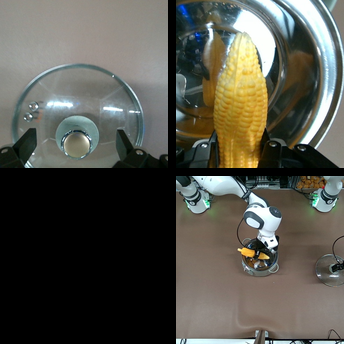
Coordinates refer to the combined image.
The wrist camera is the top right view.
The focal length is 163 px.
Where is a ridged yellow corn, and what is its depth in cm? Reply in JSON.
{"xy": [240, 109], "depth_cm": 11.7}
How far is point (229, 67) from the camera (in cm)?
12.1
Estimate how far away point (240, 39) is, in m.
0.12
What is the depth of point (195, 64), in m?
0.19
